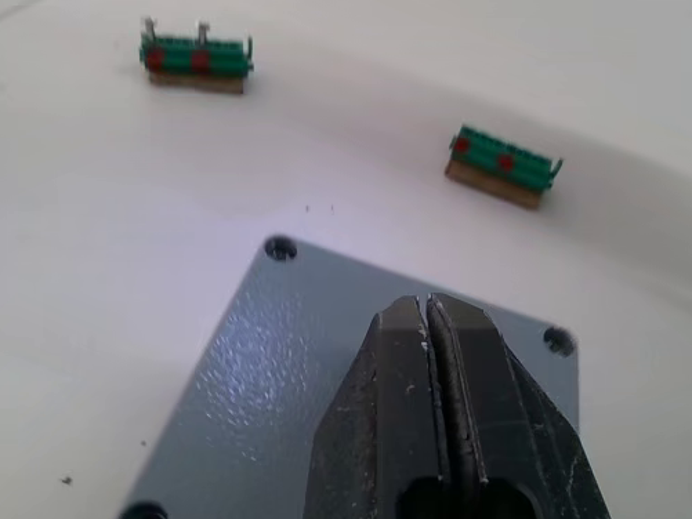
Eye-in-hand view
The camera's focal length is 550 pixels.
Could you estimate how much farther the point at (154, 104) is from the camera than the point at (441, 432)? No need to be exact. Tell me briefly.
Roughly 18 centimeters farther from the camera.
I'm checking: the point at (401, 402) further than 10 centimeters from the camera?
no
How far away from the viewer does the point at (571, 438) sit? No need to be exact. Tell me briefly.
6 centimeters, roughly.
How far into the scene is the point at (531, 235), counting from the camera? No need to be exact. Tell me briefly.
Close to 23 centimeters.
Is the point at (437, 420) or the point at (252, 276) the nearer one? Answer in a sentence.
The point at (437, 420) is nearer.
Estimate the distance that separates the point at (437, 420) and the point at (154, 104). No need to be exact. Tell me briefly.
Somewhere around 22 centimeters.
